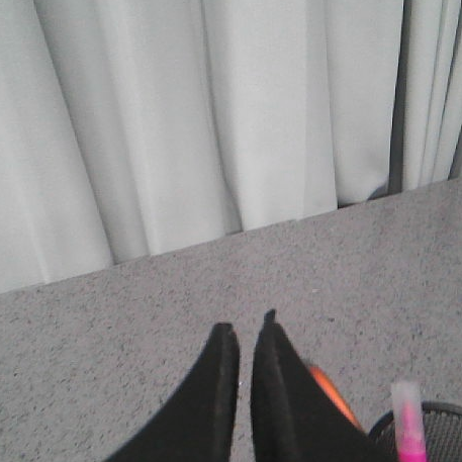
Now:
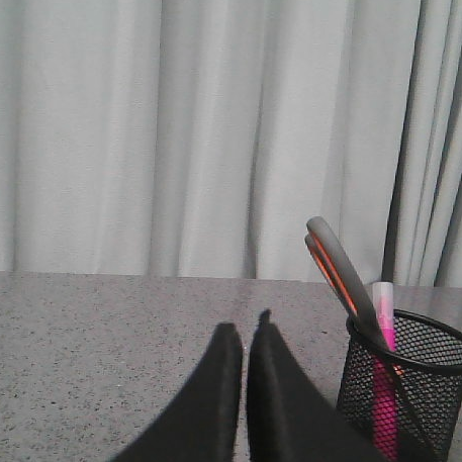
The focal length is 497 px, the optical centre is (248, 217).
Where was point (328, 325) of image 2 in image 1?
[333, 297]
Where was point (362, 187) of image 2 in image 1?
[356, 83]
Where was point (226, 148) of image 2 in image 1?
[168, 96]
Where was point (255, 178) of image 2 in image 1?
[216, 113]
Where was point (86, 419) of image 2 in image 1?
out of view
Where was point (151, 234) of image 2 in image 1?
[102, 220]
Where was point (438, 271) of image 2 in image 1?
[455, 151]
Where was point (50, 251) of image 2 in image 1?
out of view
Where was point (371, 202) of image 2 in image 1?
[370, 98]
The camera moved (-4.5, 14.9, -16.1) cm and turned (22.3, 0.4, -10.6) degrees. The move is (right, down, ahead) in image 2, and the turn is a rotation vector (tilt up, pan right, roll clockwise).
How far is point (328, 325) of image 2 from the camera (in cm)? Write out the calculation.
Match in image 1: (333, 297)
Lens distortion: small
Corrected for the turn = (333, 297) rotated by (-22.3, -0.4, 10.6) degrees = (304, 537)
Parallax in y = 537 − 325 = 212 px
Pixels from centre = 537 − 217 = 320 px
Depth = (focal length × move down − pixels from centre × move ahead) ÷ parallax = (497 × 14.9 − 320 × (-16.1)) ÷ 212 = (7405.3 − (-5152)) ÷ 212 = 12557.3 ÷ 212 = 59.2 cm
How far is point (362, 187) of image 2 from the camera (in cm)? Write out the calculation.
Match in image 1: (356, 83)
Lens distortion: small
Corrected for the turn = (356, 83) rotated by (-22.3, -0.4, 10.6) degrees = (355, 300)
Parallax in y = 300 − 187 = 113 px
Pixels from centre = 300 − 217 = 83 px
Depth = (focal length × move down − pixels from centre × move ahead) ÷ parallax = (497 × 14.9 − 83 × (-16.1)) ÷ 113 = (7405.3 − (-1336.3)) ÷ 113 = 8741.6 ÷ 113 = 77.4 cm
